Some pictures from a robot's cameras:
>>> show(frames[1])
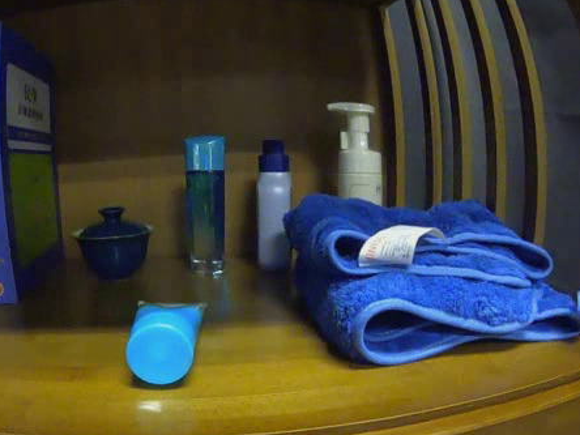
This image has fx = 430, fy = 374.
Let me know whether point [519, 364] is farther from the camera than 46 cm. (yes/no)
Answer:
No.
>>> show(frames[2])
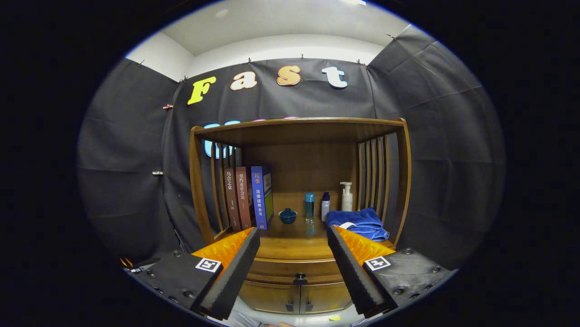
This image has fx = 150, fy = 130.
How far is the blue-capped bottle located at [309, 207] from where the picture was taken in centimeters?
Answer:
60.7 cm, roughly.
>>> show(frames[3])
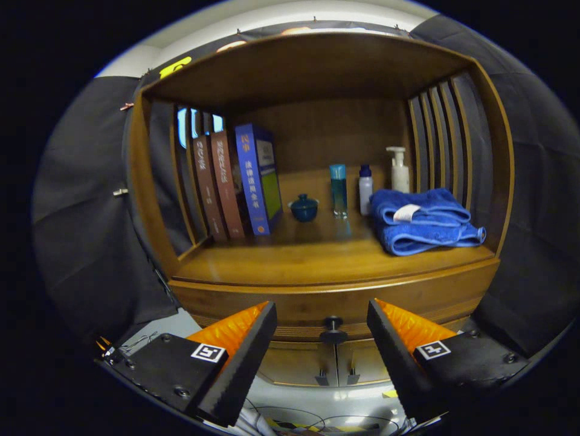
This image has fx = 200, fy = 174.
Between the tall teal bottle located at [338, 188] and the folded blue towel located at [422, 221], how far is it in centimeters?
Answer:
About 23.4 cm.
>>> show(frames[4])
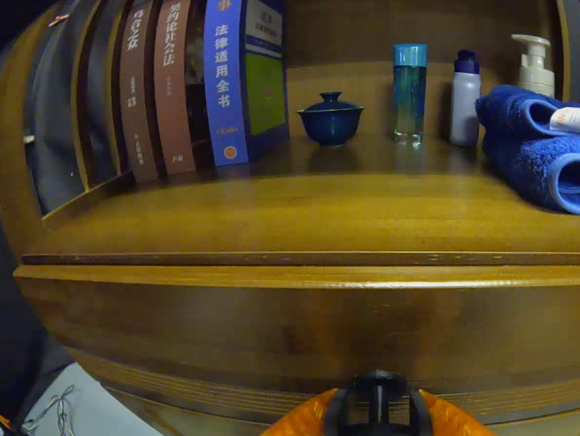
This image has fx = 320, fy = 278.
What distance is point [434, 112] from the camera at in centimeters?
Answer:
It's roughly 43.0 cm from the lens.
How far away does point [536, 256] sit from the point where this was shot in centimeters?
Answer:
Looks like 9.9 cm.
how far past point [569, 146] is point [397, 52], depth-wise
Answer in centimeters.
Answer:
Point [397, 52] is 20.0 cm farther back.
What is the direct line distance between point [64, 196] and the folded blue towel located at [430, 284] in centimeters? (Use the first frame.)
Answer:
approx 39.6 cm
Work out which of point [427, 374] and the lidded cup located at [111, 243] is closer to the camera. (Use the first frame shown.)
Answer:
It looks like point [427, 374] is nearer.
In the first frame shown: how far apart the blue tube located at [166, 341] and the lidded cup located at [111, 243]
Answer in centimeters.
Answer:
20.1 cm or so.
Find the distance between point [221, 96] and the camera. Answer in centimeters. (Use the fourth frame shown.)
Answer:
Around 30.5 cm.
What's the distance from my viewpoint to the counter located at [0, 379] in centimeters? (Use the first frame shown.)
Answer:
It's about 15.6 cm away.
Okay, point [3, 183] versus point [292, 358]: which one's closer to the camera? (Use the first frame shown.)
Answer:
Point [292, 358] sits closer.
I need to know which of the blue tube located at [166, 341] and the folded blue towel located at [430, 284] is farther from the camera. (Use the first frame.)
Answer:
I'd go with the folded blue towel.
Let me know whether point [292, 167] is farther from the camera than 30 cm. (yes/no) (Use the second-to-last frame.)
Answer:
Yes.
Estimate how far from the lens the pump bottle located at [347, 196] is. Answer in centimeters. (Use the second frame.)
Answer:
About 59.6 cm from the camera.
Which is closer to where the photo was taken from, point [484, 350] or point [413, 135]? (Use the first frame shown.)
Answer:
Point [484, 350] is closest.
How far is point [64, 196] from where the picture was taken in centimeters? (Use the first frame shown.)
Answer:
About 43.2 cm.
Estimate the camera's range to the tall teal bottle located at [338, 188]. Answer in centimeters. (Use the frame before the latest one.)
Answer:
47.9 cm or so.
